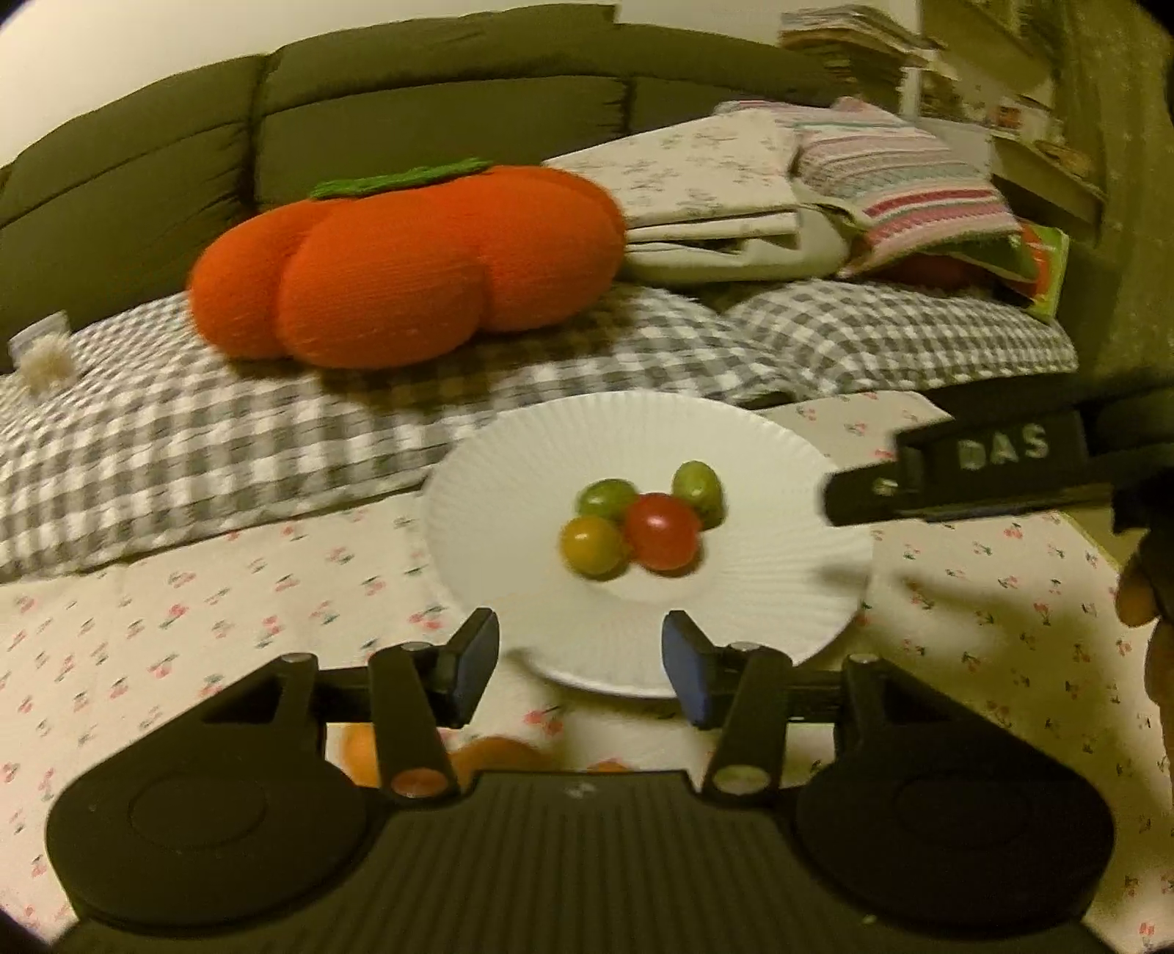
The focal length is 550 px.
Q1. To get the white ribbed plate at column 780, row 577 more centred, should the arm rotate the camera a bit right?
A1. Yes.

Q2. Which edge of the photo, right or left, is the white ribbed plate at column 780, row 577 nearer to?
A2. Right.

